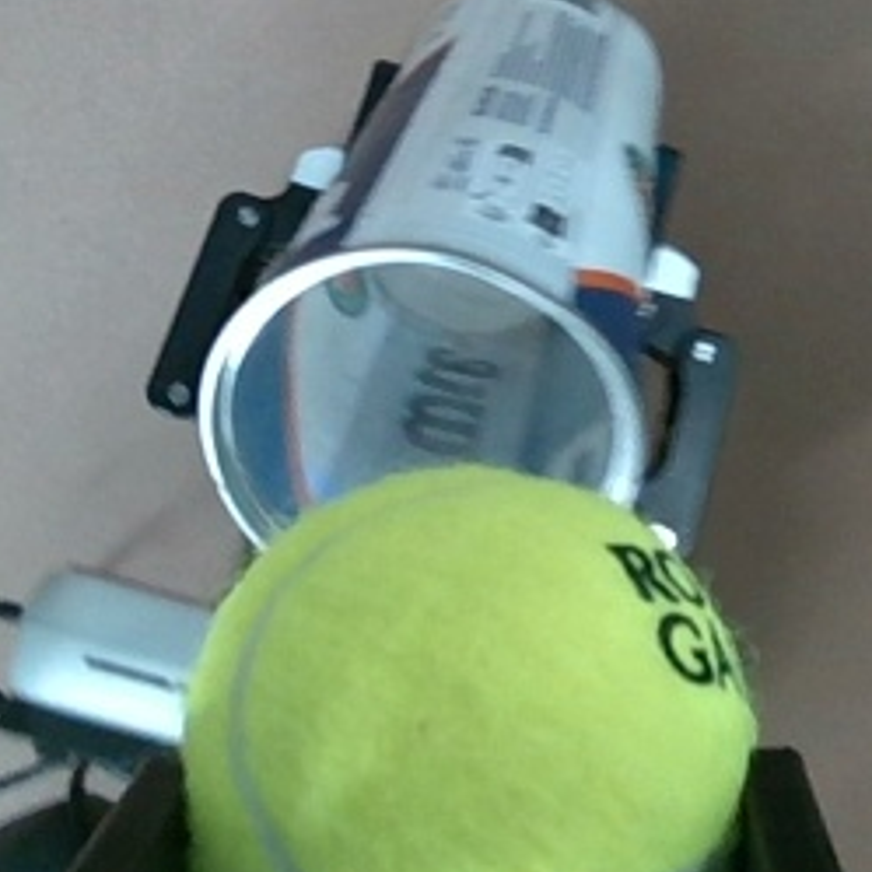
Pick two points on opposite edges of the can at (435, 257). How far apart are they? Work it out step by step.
Actual size ≈ 6.7 cm
Opposite edges: (284, 252), (644, 266)
Size in the image = √((644 - 284)² + (266 - 252)²) = 360 px
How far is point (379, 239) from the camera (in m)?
0.228
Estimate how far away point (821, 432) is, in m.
0.470
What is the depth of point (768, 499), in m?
0.483
